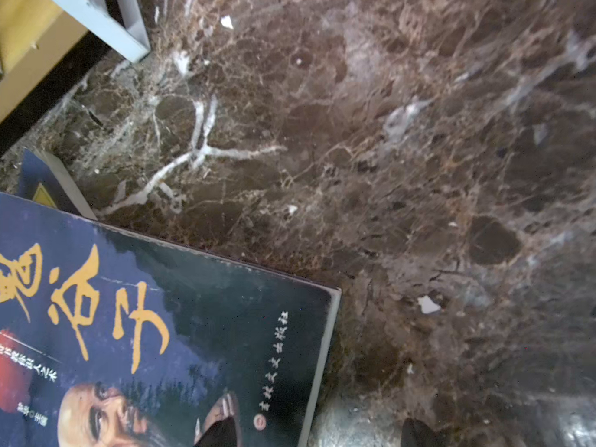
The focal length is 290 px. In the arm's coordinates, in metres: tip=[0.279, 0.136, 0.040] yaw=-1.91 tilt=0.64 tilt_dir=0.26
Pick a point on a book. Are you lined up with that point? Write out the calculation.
Book: at (118, 338)
Where the gripper would land if lowered vertically: (340, 399)
Offset right in the picture: about -0.097 m
Offset up in the picture: about 0.022 m
Picture right, in the arm's axes = (cos(yaw), sin(yaw)) = (cos(-1.91), sin(-1.91)) = (-0.333, -0.943)
Picture up, in the arm's axes = (-sin(yaw), cos(yaw)) = (0.943, -0.333)
Move = offset right * picture right + offset up * picture up = -0.097 * (-0.333, -0.943) + 0.022 * (0.943, -0.333) = (0.053, 0.084) m
Target = tip + move = (0.279, 0.136) + (0.053, 0.084) = (0.332, 0.220) m
Length of the move = sqrt(0.053^2 + 0.084^2) = 0.099 m
Lined up (within 0.02 m)? 0.099 >= 0.02, so no
